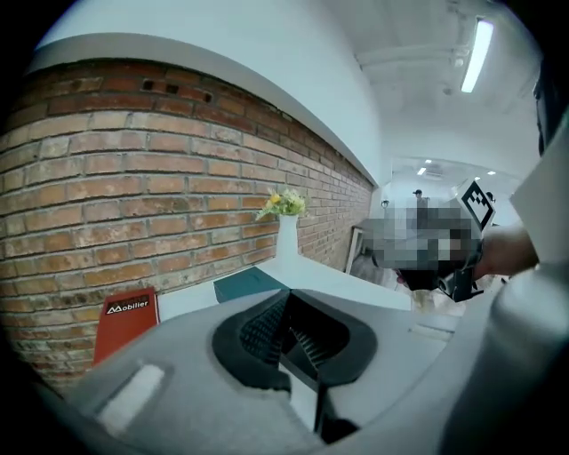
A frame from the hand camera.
Q1. which is deeper the spot at (304, 255) or the teal lid seen at (249, 283)
A1. The spot at (304, 255).

Q2. The spot at (396, 294) — depth?
A2. Around 39.0 centimetres.

Q3. Would you say the spot at (339, 196) lies more than 89 centimetres from where the camera is?
A3. Yep.

Q4. What's the z-distance of the spot at (171, 213) from the camera?
A4. Around 32.0 centimetres.

Q5. Report the point-to-point distance between the teal lid seen at (249, 283) and the spot at (304, 255).
A5. Around 59.4 centimetres.

